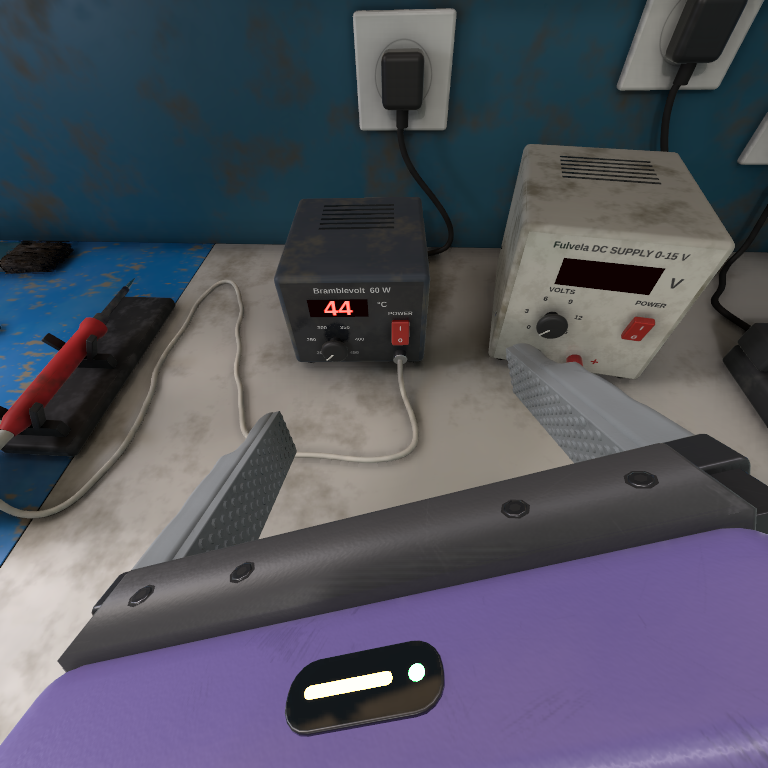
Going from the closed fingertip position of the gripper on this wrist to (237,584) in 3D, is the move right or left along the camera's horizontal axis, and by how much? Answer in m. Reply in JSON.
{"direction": "left", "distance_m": 0.032}

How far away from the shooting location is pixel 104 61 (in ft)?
1.153

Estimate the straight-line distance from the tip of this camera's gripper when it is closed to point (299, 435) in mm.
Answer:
140

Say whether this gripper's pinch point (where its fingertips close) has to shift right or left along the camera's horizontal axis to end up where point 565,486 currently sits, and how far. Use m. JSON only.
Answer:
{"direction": "right", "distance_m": 0.026}

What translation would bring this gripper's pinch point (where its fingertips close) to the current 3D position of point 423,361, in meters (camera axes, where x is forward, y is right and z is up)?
(0.163, 0.030, 0.029)

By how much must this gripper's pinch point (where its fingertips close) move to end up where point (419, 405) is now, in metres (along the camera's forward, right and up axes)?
(0.131, 0.024, -0.009)

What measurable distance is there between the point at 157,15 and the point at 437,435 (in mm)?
425

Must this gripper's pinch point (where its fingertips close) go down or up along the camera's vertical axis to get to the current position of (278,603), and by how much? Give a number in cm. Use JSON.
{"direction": "down", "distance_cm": 2.6}

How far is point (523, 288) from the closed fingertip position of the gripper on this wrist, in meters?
0.157

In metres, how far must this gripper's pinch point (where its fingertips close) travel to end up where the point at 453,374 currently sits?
0.163

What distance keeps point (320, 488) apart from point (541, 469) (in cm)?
16.0

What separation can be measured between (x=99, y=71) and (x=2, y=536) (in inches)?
16.07

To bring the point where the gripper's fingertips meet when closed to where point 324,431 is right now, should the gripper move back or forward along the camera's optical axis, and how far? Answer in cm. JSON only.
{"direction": "forward", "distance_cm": 11.7}

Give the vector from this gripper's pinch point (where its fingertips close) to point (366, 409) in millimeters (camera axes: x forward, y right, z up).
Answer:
(130, -20, -12)

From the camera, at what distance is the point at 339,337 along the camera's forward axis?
0.318 metres

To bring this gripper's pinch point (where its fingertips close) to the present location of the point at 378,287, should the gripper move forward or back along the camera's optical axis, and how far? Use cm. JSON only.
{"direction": "forward", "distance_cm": 9.4}

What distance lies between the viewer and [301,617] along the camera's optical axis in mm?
59

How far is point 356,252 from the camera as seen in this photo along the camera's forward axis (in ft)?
0.965

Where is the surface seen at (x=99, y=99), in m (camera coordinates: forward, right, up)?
(0.375, -0.280, 0.280)

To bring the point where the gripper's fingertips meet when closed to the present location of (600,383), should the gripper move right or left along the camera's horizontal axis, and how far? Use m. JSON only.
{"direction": "right", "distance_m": 0.061}
